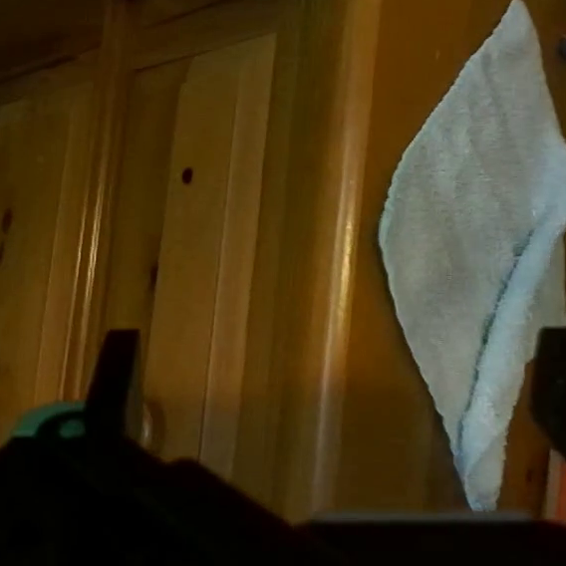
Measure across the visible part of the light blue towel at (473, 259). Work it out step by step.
Physical span ≈ 25.1 cm
Opposite edges: (456, 476), (493, 30)
Apparent span = √((493 − 456)² + (476 − 30)²) = 448 px
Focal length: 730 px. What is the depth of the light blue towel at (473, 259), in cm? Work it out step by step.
Distance = focal length × physical span / apparent span = 730 × 25.1 / 448 = 40.9 cm
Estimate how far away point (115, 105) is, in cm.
57.4
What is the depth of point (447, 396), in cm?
38.3
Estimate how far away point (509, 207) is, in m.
0.427
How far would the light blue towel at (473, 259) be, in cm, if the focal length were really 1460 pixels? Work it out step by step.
Distance = focal length × physical span / apparent span = 1460 × 25.1 / 448 = 81.8 cm
